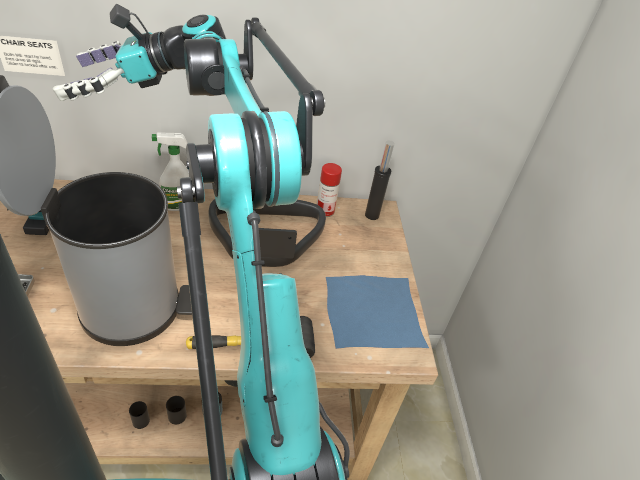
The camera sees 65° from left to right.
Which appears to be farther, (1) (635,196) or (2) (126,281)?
(1) (635,196)

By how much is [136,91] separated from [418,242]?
112.1 centimetres

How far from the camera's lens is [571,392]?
1.389 m

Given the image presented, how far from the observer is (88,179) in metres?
1.157

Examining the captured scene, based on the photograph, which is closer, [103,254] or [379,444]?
[103,254]

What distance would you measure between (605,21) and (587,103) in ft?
0.686

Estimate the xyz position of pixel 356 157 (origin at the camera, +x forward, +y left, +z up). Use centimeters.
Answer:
(166.1, -12.0, 27.1)

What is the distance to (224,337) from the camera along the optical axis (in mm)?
1263

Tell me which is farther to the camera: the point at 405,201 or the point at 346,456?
the point at 405,201

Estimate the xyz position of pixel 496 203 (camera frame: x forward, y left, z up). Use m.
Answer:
(1.827, -0.638, 0.132)

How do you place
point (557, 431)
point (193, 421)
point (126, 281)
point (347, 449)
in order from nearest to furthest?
point (347, 449) < point (126, 281) < point (557, 431) < point (193, 421)

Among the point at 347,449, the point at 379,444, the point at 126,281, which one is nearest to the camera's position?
the point at 347,449

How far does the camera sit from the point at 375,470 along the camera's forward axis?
1975mm

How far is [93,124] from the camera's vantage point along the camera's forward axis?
5.033ft

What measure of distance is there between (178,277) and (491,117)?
106.5cm

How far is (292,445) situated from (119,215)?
3.056ft

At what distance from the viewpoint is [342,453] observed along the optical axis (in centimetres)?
175.8

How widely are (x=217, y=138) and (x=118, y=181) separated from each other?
2.646 ft

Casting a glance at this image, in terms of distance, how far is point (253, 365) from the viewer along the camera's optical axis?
50.8cm

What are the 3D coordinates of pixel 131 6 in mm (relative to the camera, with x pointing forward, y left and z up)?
(1304, 486, 603)

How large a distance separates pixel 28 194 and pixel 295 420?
78.6cm

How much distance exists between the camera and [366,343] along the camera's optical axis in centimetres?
133.2

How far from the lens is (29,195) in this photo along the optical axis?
1.000 metres
